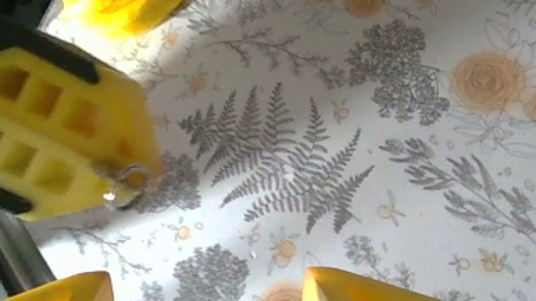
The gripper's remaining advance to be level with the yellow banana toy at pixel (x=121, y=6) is 0.389 metres.
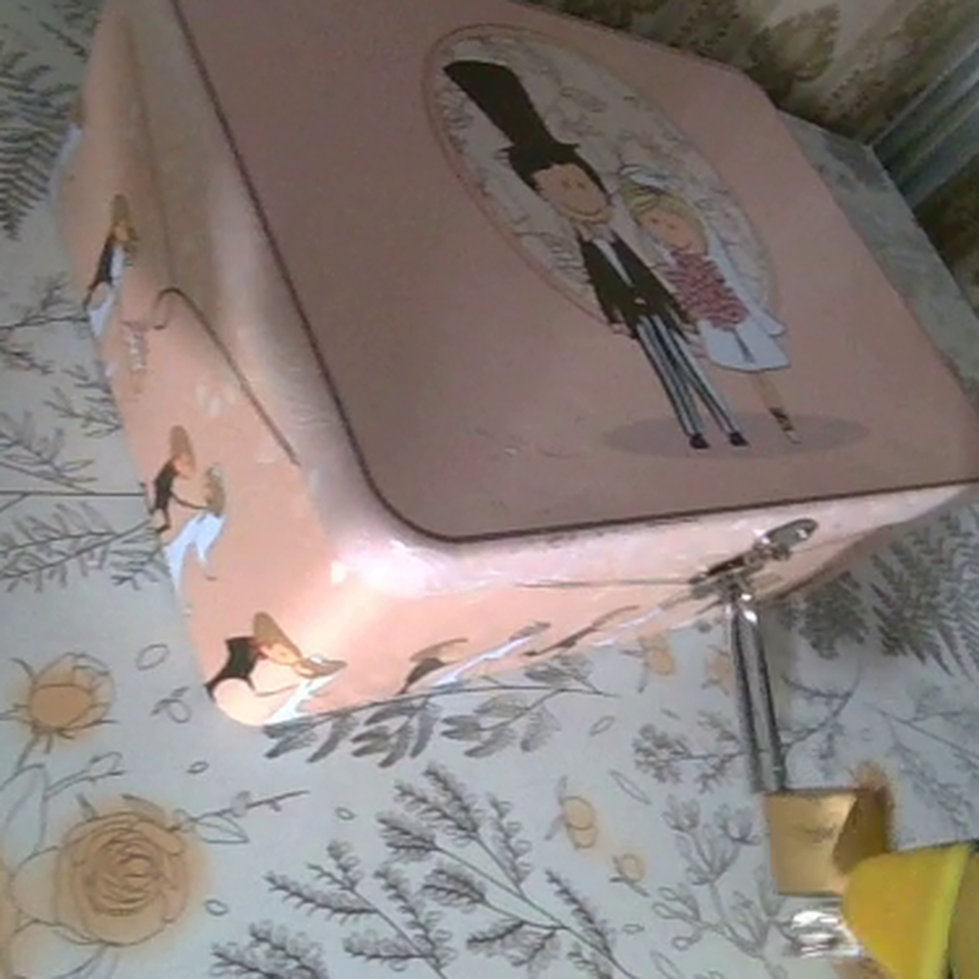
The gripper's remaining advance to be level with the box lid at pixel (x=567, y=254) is 0.180 metres.
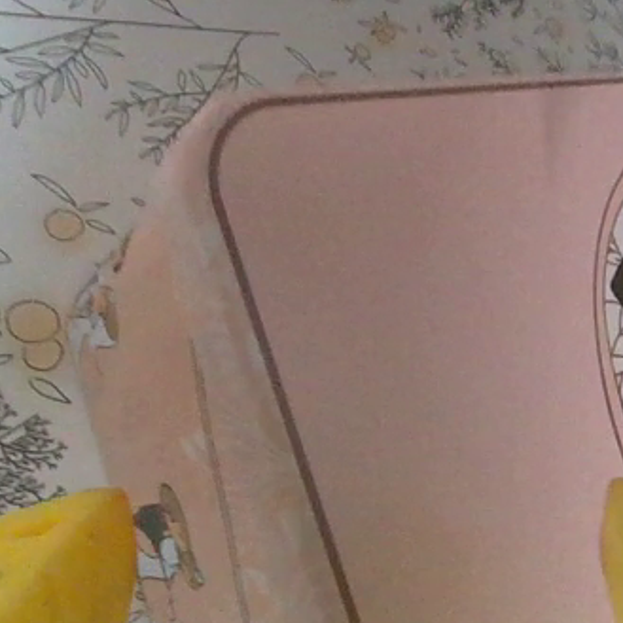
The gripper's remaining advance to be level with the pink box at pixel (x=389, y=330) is 0.022 metres.
